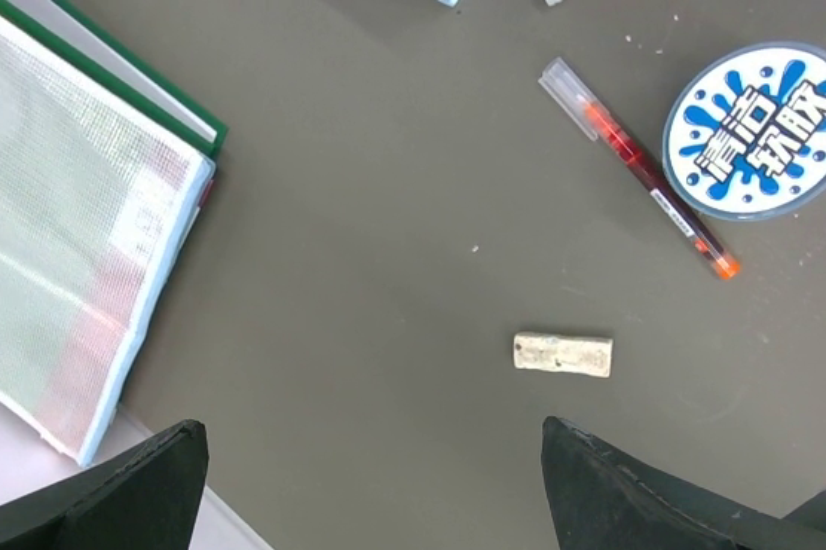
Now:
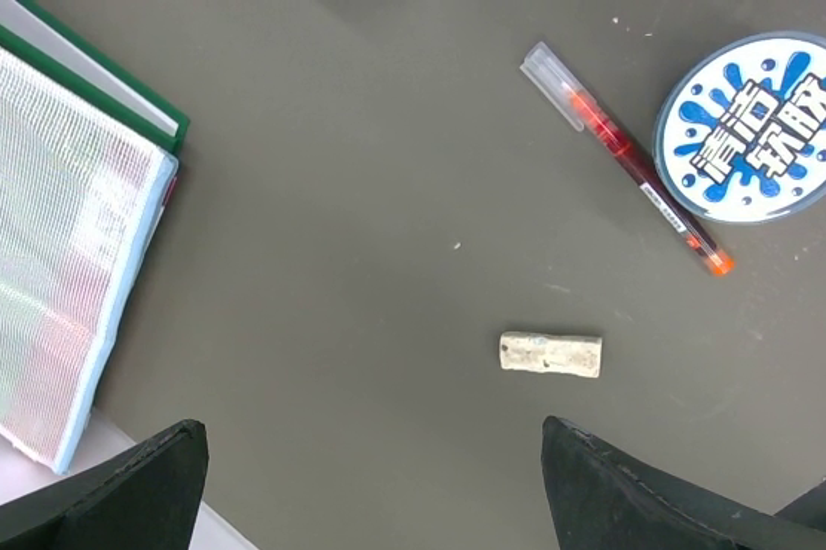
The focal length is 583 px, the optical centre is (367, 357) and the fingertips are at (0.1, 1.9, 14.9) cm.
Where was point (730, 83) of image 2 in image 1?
[731, 89]
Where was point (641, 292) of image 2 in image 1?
[650, 294]
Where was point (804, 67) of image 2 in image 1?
[800, 74]
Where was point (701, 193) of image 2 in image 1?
[705, 191]
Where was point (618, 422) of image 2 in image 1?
[627, 423]
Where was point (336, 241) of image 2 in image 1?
[361, 246]
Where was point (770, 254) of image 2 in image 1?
[775, 260]
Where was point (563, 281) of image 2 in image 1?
[576, 284]
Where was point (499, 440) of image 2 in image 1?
[511, 440]
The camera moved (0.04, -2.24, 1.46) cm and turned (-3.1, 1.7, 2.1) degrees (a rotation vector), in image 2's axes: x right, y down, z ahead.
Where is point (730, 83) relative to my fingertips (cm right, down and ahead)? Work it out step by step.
In image 1: (731, 89)
Lens distortion: small
Corrected for the turn = (731, 89) rotated by (3.1, -1.7, -2.1) degrees = (706, 42)
Parallax in y = 42 − 83 = -41 px
Pixels from centre = 42 − 357 = -315 px
Depth = (focal length × move down − pixels from centre × move ahead) / parallax = (583 × (-2.24) − (-315) × 1.46) / (-41) = (-1305.92 − (-459.9)) / (-41) = -846.02 / (-41) = 20.6 cm
Right of the camera ≈ 13.0 cm
Down from the camera ≈ -9.9 cm
From the fingertips = (right, down, depth) − fingertips = (13.0, -9.9, 20.6) − (0.1, 1.9, 14.9) = (12.9, -11.8, 5.7) cm
Is that point where the fingertips would close? no
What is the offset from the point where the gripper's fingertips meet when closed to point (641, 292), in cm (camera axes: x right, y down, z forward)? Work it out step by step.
In image 1: (650, 294)
Lens distortion: small
Corrected for the turn = (650, 294) rotated by (3.1, -1.7, -2.1) degrees = (628, 253)
Parallax in y = 253 − 292 = -39 px
Pixels from centre = 253 − 357 = -104 px
Depth = (focal length × move down − pixels from centre × move ahead) / parallax = (583 × (-2.24) − (-104) × 1.46) / (-39) = (-1305.92 − (-151.84)) / (-39) = -1154.08 / (-39) = 29.6 cm
Right of the camera ≈ 14.1 cm
Down from the camera ≈ -3.4 cm
From the fingertips = (right, down, depth) − fingertips = (14.1, -3.4, 29.6) − (0.1, 1.9, 14.9) = (14.0, -5.3, 14.7) cm
Is that point where the fingertips would close? no
